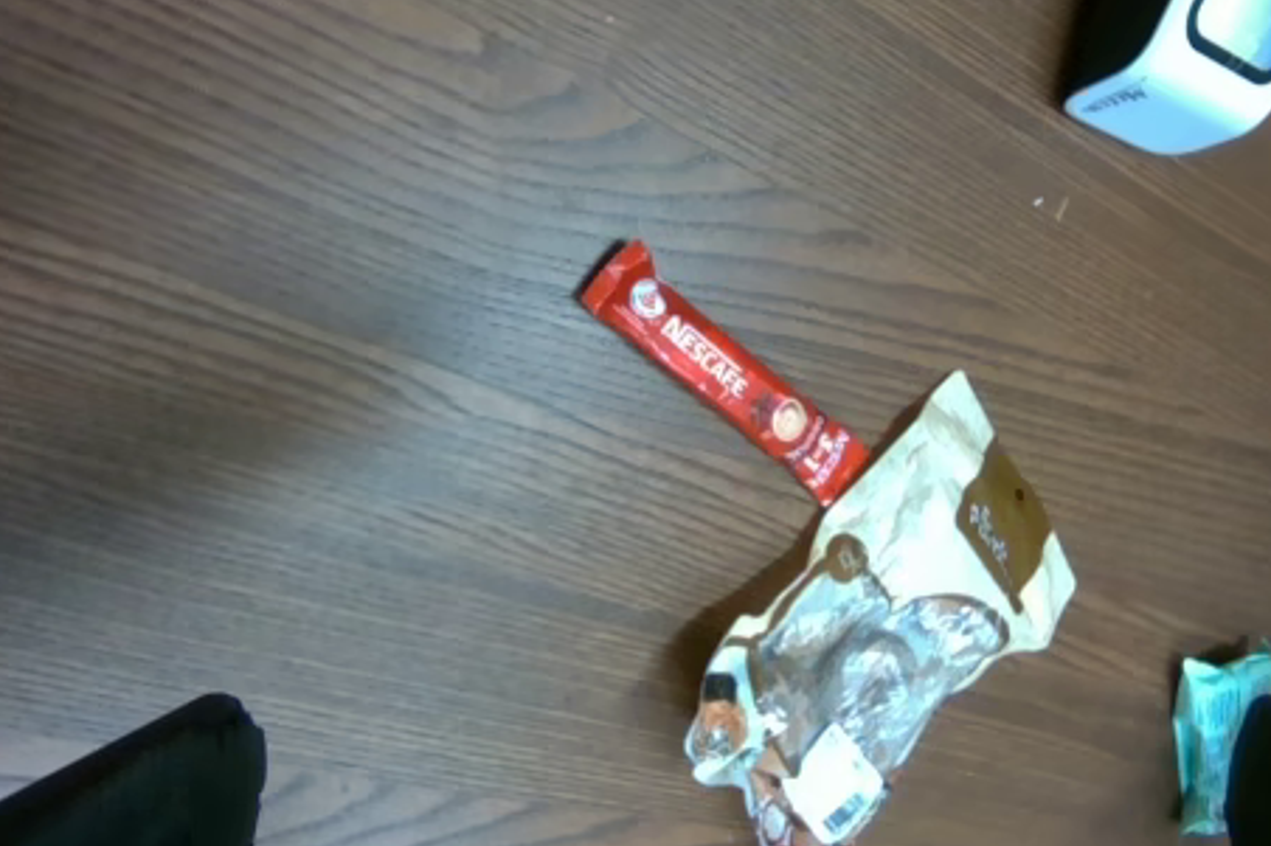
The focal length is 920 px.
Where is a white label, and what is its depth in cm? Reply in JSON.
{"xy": [836, 785], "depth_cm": 41.7}
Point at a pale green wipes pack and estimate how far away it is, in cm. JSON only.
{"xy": [1218, 690], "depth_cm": 55.9}
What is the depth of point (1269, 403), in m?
0.56
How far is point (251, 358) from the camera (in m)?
0.32
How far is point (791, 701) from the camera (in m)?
0.41
